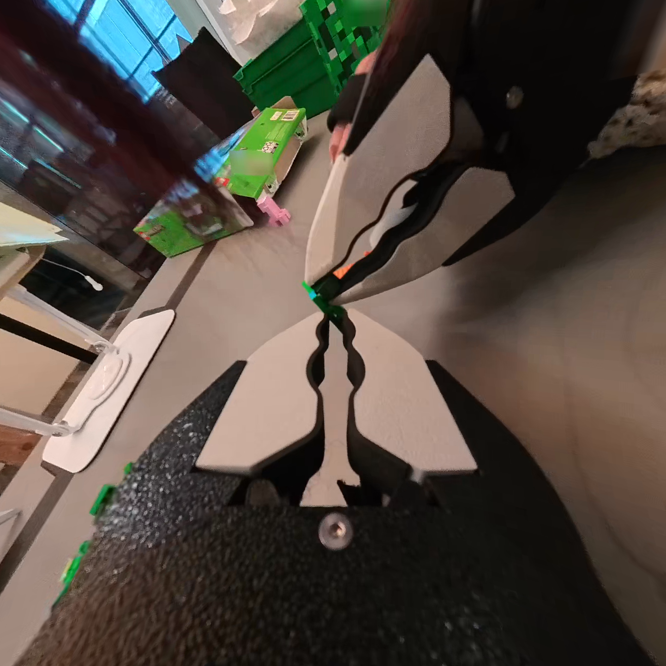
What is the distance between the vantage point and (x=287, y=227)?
0.375 metres

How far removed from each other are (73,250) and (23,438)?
2165 millimetres

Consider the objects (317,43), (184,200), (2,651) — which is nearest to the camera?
(2,651)

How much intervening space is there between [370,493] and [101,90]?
0.986 ft

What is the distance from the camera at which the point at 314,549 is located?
0.047 metres

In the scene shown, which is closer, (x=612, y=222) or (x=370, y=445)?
(x=370, y=445)

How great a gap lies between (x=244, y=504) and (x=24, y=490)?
0.517m

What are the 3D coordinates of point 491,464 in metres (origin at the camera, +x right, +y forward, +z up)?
(0.036, 0.064, -0.030)

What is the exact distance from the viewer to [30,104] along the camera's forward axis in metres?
3.129

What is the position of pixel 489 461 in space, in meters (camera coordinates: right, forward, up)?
(0.036, 0.065, -0.029)

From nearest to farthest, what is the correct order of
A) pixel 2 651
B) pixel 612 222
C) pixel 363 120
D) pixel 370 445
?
1. pixel 370 445
2. pixel 363 120
3. pixel 612 222
4. pixel 2 651

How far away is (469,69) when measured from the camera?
0.329 feet

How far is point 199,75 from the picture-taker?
1176 mm

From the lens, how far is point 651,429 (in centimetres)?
10.8

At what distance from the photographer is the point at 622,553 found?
9.6 centimetres

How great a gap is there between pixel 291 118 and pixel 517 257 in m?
0.453

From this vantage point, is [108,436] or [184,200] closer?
[108,436]

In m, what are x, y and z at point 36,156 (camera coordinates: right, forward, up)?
(-3.389, 3.253, 2.012)

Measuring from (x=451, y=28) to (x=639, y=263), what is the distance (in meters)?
0.138

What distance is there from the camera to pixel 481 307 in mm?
172

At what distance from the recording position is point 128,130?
8.618ft

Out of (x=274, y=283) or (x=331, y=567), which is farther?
(x=274, y=283)

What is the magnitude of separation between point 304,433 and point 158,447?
0.112ft
